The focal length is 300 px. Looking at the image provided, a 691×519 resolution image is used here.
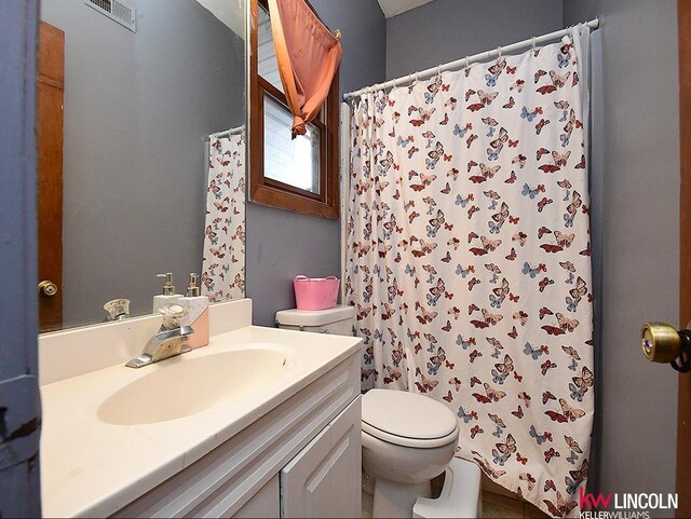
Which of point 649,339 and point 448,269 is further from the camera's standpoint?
point 448,269

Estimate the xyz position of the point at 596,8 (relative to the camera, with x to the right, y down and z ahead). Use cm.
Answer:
(94, -94, 111)

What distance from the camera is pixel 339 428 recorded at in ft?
2.02

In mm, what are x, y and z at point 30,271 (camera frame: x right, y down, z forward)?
(-240, 9, 227)

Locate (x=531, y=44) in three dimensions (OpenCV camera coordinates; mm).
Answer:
(789, -911, 1260)

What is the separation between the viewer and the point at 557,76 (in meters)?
1.17

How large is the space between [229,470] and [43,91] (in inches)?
30.2

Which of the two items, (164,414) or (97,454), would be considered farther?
(164,414)

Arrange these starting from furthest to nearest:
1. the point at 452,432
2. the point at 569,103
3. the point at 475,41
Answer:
the point at 475,41 → the point at 569,103 → the point at 452,432

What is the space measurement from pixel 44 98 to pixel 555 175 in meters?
1.53

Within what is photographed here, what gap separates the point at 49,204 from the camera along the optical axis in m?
0.59

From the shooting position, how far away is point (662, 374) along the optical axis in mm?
529

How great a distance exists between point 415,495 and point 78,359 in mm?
714

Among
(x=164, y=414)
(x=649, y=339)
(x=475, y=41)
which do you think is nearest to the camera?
(x=649, y=339)

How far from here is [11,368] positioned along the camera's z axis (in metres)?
0.21

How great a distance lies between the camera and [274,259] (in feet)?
3.82

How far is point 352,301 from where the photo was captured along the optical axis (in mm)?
1607

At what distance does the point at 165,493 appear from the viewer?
0.32 meters

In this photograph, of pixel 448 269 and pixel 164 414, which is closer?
pixel 164 414

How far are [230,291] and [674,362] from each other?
3.30ft

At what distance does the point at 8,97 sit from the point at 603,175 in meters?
1.43

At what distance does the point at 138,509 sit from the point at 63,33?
885 mm

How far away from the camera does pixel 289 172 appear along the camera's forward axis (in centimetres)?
127
